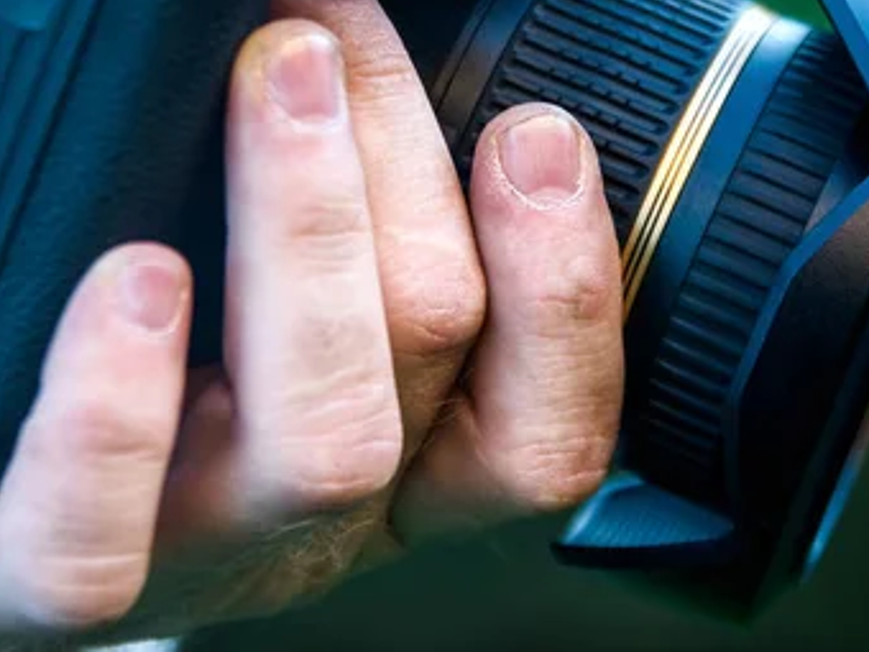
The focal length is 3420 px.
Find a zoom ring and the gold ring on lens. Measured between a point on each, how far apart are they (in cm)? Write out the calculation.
Zoom ring: at (745, 269), depth ≈ 51.2 cm
Gold ring on lens: at (688, 147), depth ≈ 51.6 cm
Difference in the image plane ≈ 2.0 cm
Depth difference = 51.6 − 51.2 = 0.4 cm
Total distance = √(difference in the image plane² + depth difference²) = √(2.0² + 0.4²) = 2.0 cm
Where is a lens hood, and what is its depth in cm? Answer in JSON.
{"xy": [831, 282], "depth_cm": 50.3}
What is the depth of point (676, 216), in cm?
51.4
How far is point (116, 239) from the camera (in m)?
0.454
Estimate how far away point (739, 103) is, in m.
0.520
